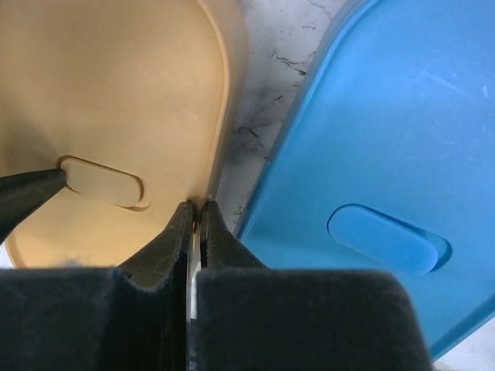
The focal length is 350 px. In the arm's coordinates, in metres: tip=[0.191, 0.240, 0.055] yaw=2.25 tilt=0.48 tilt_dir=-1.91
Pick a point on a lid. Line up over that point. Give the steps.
Lid: pixel (112, 54)
Spot straight below the gripper: (227, 164)
Gap right in the picture ≈ -0.028 m
Gap up in the picture ≈ 0.065 m
Picture right, in the arm's axes = (cos(yaw), sin(yaw)) = (cos(2.25), sin(2.25)) = (-0.628, 0.778)
Picture up, in the arm's axes = (-sin(yaw), cos(yaw)) = (-0.778, -0.628)
Move = gap right × picture right + gap up × picture up = -0.028 × (-0.628, 0.778) + 0.065 × (-0.778, -0.628) = (-0.033, -0.063) m
Goal = tip + move = (0.191, 0.240) + (-0.033, -0.063) = (0.158, 0.177) m
Distance to move = √((-0.033)² + (-0.063)²) = 0.071 m
Lined up already (within 0.02 m)? 0.071 ≥ 0.02, so no
